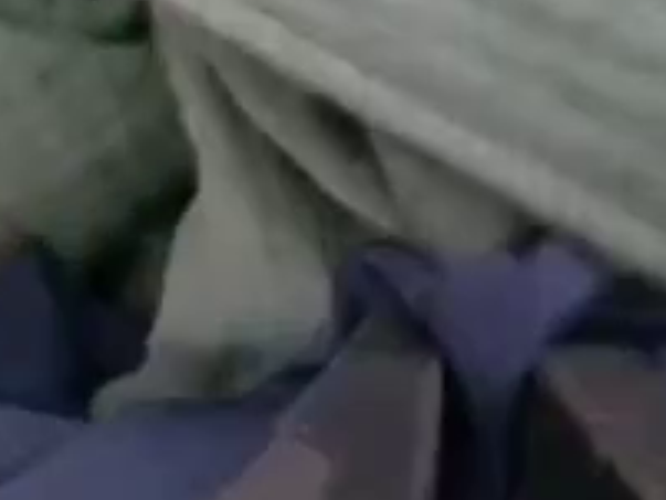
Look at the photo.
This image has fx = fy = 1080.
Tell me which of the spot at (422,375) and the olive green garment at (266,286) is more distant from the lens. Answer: olive green garment at (266,286)
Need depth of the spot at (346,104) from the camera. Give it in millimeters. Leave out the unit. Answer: 104
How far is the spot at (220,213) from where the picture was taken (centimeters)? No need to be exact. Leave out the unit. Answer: 12
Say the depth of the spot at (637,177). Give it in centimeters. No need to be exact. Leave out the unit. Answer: 10
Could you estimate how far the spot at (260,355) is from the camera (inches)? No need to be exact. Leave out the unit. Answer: 5
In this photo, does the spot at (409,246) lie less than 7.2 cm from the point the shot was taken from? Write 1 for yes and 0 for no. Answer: 0
